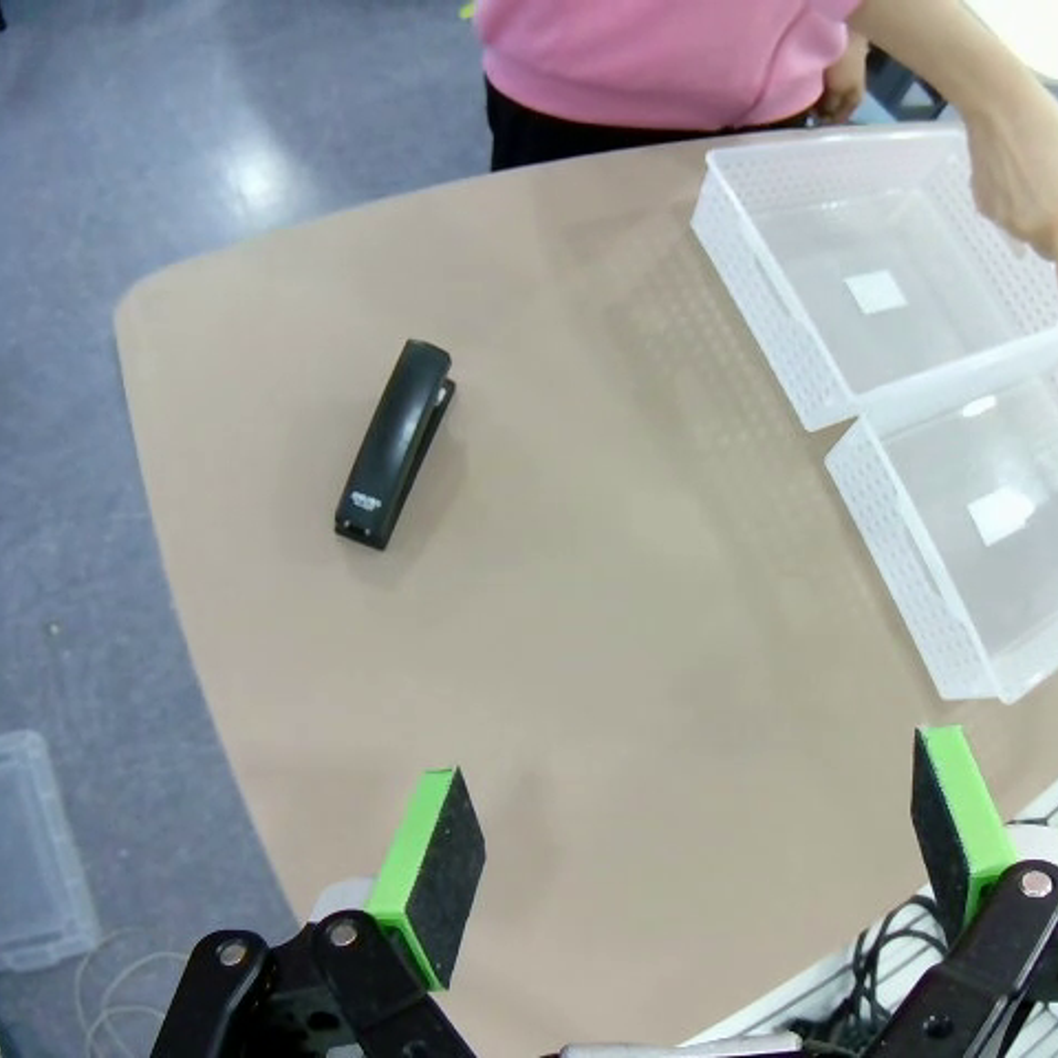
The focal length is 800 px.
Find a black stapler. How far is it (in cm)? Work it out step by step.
Location: (419, 391)
Opposite edges: (353, 538), (437, 349)
Apparent size = √((437 - 353)² + (538 - 349)²) = 207 px
Real size ≈ 11.9 cm
Distance = focal length × real size / apparent size = 800 × 11.9 / 207 = 46.0 cm
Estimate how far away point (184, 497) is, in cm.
43.7
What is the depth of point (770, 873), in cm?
46.4
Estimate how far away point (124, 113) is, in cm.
148.2
